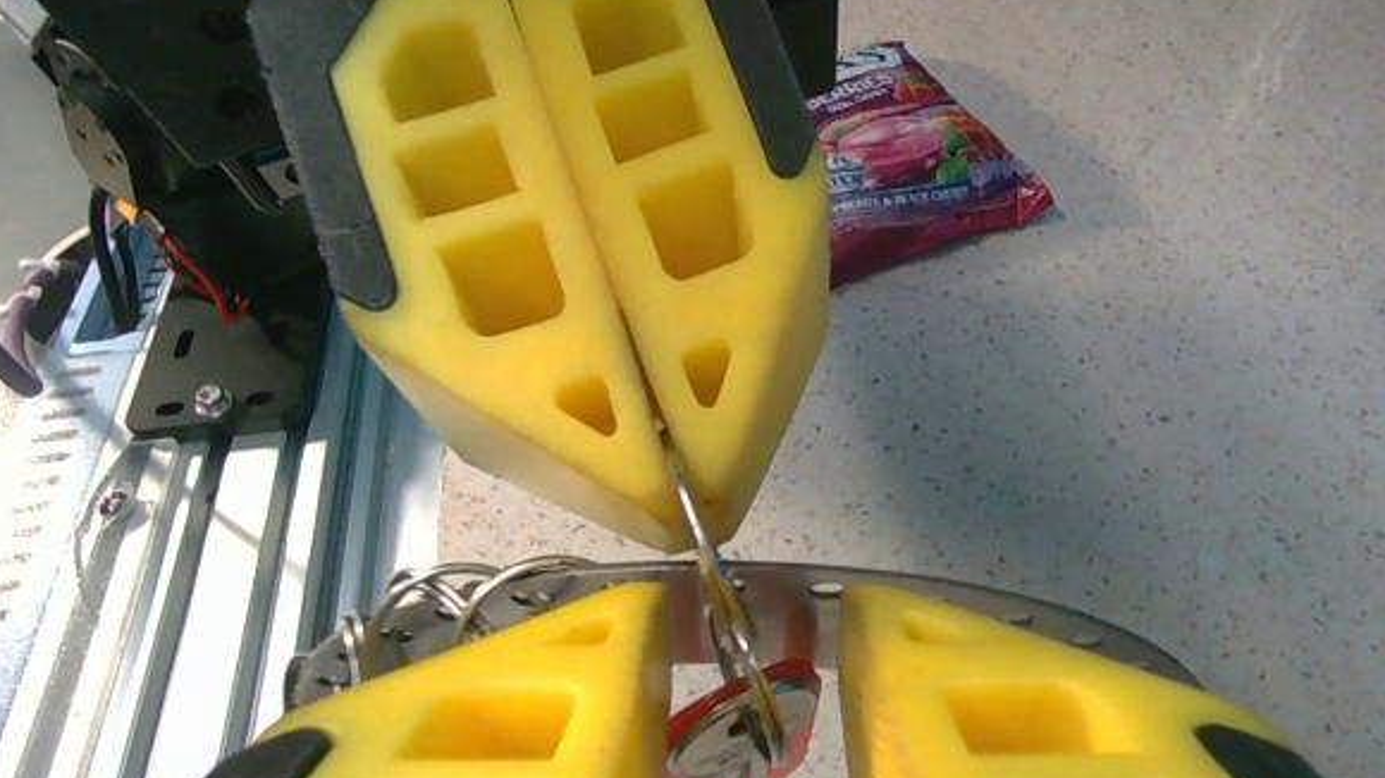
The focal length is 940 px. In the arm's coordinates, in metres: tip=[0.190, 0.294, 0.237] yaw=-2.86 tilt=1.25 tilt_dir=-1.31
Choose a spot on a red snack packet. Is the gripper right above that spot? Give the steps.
Red snack packet: pixel (920, 173)
Spot straight below the gripper: (753, 652)
Offset right in the picture ≈ 0.092 m
Offset up in the picture ≈ 0.317 m
Picture right, in the arm's axes = (cos(yaw), sin(yaw)) = (cos(-2.86), sin(-2.86)) = (-0.961, -0.278)
Picture up, in the arm's axes = (-sin(yaw), cos(yaw)) = (0.278, -0.961)
Move = offset right · picture right + offset up · picture up = 0.092 · (-0.961, -0.278) + 0.317 · (0.278, -0.961) = (0.000, -0.330) m
Goal = tip + move = (0.190, 0.294) + (0.000, -0.330) = (0.190, -0.036) m
Length of the move = √(0.000² + (-0.330)²) = 0.330 m
Lined up (within 0.02 m)? 0.330 ≥ 0.02, so no
